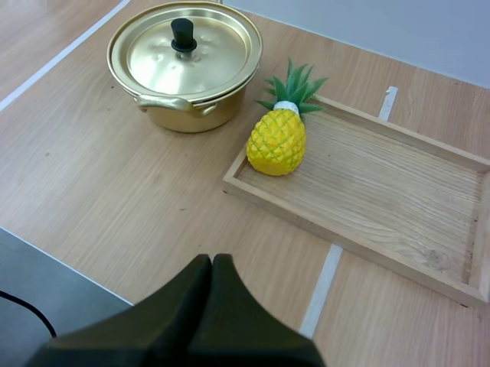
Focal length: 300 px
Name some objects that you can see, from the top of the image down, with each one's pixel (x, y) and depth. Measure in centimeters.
- gold pot: [190, 66]; 31.1 cm
- yellow toy pineapple: [276, 144]; 27.8 cm
- wooden tray: [415, 206]; 31.1 cm

